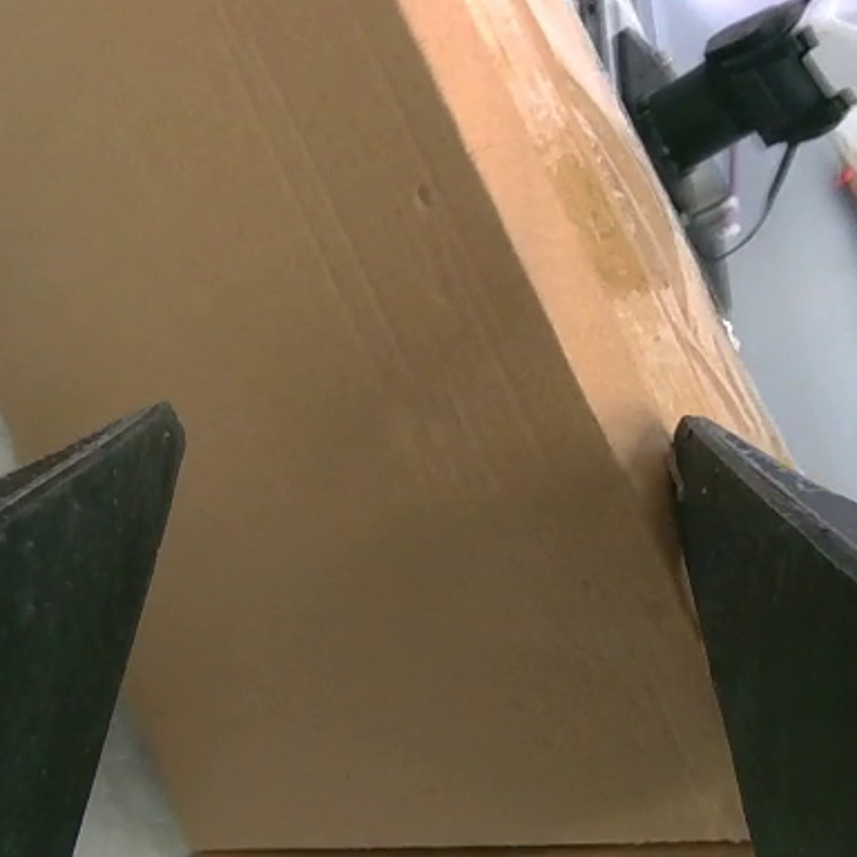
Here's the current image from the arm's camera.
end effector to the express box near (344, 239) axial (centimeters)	3
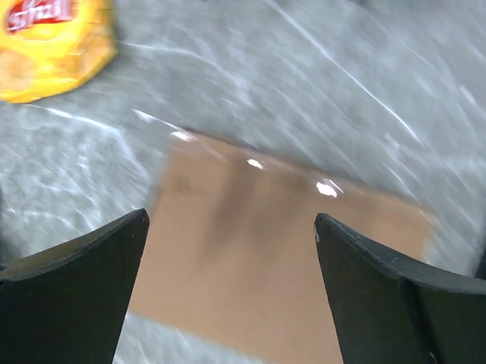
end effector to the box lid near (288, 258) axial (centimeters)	4
